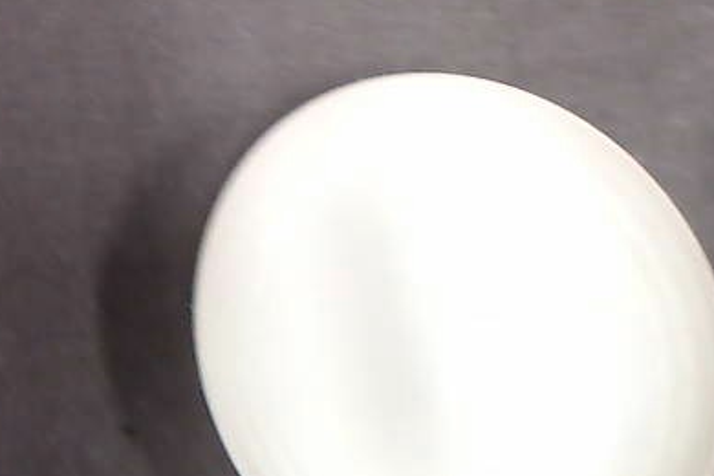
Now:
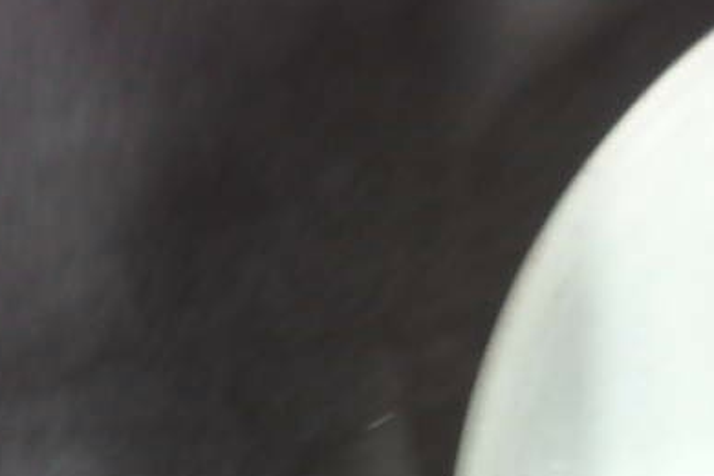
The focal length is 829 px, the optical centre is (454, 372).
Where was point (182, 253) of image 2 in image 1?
[62, 217]
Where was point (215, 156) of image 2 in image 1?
[80, 166]
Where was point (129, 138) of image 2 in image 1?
[28, 157]
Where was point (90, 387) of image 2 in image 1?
[7, 292]
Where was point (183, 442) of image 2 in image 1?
[68, 322]
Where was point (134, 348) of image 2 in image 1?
[35, 270]
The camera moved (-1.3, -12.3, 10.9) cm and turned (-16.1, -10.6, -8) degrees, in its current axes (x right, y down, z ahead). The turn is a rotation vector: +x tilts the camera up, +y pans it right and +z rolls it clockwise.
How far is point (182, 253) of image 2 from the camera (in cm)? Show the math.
Match in image 1: (62, 217)
Lens distortion: small
With the camera's turn undone = (62, 217) rotated by (16.1, 10.6, 8) degrees = (249, -71)
Disparity in y = -71 − 253 = -324 px
Pixels from centre = -71 − 372 = -443 px
Depth = (focal length × move down − pixels from centre × move ahead) ÷ disparity = (829 × (-12.3) − (-443) × 10.9) ÷ (-324) = (-10196.7 − (-4828.7)) ÷ (-324) = -5368 ÷ (-324) = 16.6 cm
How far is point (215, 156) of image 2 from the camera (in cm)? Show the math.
Match in image 1: (80, 166)
Lens distortion: small
With the camera's turn undone = (80, 166) rotated by (16.1, 10.6, 8) degrees = (269, -129)
Disparity in y = -129 − 156 = -285 px
Pixels from centre = -129 − 372 = -501 px
Depth = (focal length × move down − pixels from centre × move ahead) ÷ disparity = (829 × (-12.3) − (-501) × 10.9) ÷ (-285) = (-10196.7 − (-5460.9)) ÷ (-285) = -4735.8 ÷ (-285) = 16.6 cm
